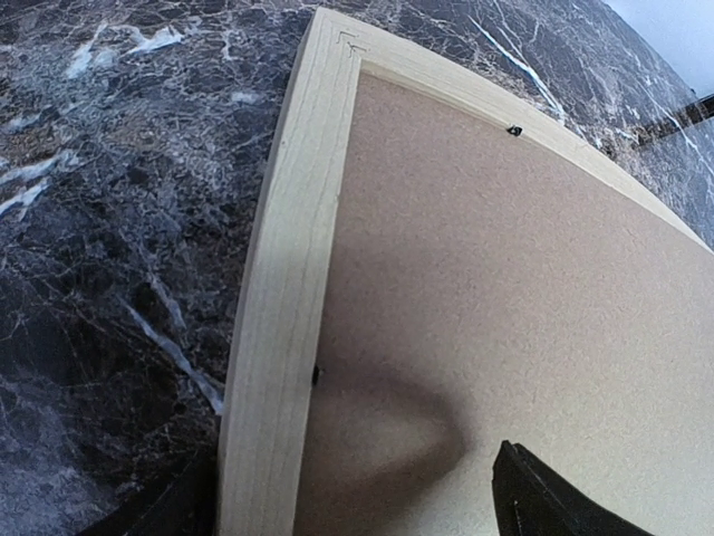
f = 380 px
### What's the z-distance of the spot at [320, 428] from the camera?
Approximately 10.4 centimetres.

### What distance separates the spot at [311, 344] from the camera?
I'd estimate 10.3 centimetres.

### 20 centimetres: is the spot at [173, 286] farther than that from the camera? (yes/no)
No.

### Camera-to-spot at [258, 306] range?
About 9.9 centimetres.

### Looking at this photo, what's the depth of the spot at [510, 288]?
Around 13.8 centimetres.

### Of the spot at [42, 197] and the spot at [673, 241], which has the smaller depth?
That's the spot at [42, 197].

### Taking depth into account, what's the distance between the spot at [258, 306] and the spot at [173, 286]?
approx 2.6 centimetres

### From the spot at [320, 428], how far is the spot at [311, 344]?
Close to 2.5 centimetres.

